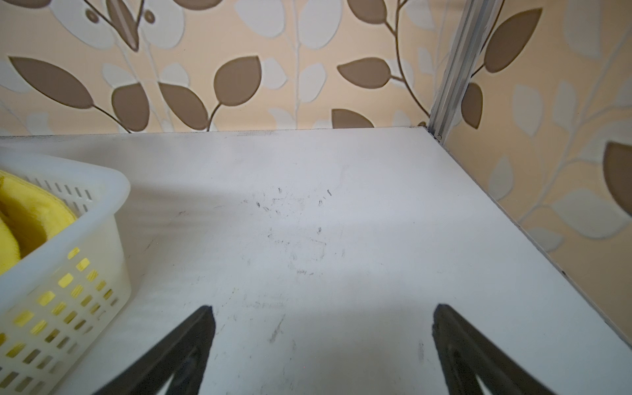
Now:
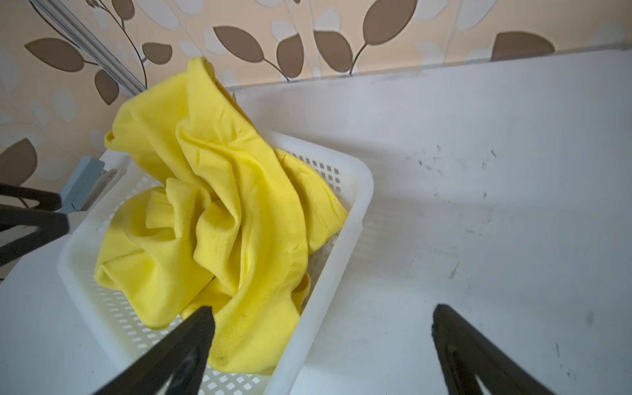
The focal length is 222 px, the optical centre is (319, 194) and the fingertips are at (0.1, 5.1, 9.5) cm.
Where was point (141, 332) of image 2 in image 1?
out of view
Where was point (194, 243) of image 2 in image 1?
out of view
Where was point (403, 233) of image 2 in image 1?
[219, 287]
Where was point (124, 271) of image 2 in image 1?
out of view
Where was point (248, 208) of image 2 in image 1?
out of view
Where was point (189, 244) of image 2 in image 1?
out of view
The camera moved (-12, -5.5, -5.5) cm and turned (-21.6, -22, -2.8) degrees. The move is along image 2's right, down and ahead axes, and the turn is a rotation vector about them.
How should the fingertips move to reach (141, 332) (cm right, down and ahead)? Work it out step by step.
In image 1: out of view, so can't triangulate
Depth ≈ 23.3 cm
Right of the camera ≈ -18.8 cm
Down from the camera ≈ 13.6 cm
From the fingertips = (right, down, depth) − fingertips = (-18.8, 13.6, 23.3) − (0.1, 5.1, 9.5) = (-18.9, 8.5, 13.8) cm
If I closed now, would that point be between the fingertips? no
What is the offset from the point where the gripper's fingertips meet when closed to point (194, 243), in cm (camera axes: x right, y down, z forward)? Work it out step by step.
In image 1: out of view, so can't triangulate
Depth ≈ 25.7 cm
Right of the camera ≈ -14.5 cm
Down from the camera ≈ 5.3 cm
From the fingertips = (right, down, depth) − fingertips = (-14.5, 5.3, 25.7) − (0.1, 5.1, 9.5) = (-14.6, 0.2, 16.2) cm
If I closed now, would that point be between the fingertips? no
